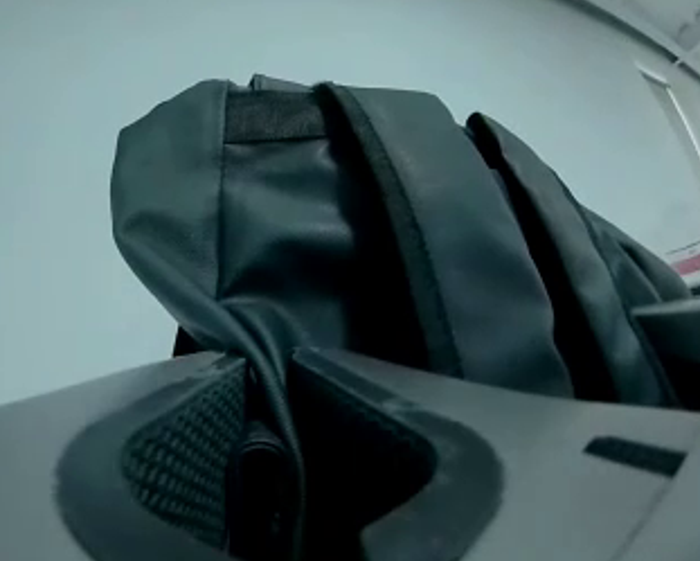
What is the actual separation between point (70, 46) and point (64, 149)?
316mm

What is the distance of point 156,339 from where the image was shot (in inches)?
21.02

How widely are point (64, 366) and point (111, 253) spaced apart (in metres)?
0.218

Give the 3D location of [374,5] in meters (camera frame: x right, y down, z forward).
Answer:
(0.132, -0.907, 0.922)

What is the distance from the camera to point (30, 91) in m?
0.456

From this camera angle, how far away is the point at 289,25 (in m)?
0.767

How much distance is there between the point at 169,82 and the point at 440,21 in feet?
3.328

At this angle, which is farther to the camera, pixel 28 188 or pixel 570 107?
pixel 570 107

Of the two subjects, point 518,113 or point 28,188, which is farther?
point 518,113

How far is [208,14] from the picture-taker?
670 millimetres

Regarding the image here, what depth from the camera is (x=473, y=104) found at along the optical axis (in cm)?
97.2

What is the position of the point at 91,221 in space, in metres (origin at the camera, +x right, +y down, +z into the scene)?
(-0.473, -0.086, 0.505)

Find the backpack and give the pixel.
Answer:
(354, 242)

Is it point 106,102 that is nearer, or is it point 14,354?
point 14,354

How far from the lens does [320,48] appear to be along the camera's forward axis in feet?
2.598

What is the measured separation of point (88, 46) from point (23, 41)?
0.630 feet

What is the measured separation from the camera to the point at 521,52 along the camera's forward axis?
1188 millimetres

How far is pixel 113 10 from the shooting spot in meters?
0.557
